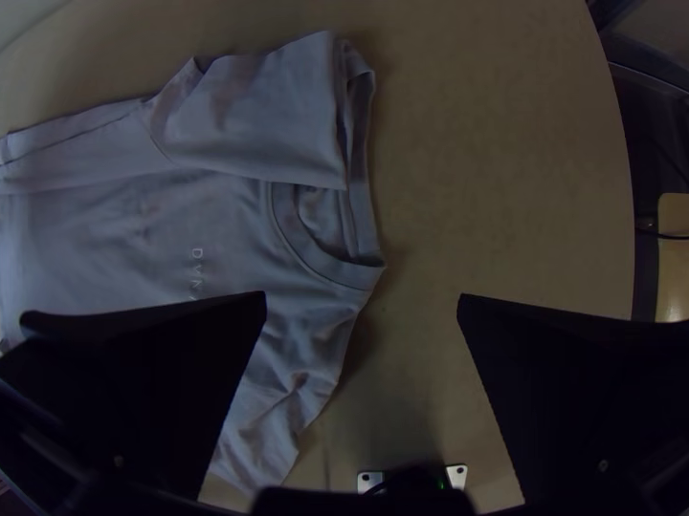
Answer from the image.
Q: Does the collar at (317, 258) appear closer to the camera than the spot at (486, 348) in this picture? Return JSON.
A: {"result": false}
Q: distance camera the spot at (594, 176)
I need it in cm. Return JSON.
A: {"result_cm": 26}
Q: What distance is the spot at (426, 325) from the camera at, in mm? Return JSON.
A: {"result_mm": 279}
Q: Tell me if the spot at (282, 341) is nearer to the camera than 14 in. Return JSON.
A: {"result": true}
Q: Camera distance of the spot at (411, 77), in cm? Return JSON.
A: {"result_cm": 27}
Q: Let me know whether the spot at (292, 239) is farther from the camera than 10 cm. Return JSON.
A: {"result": true}
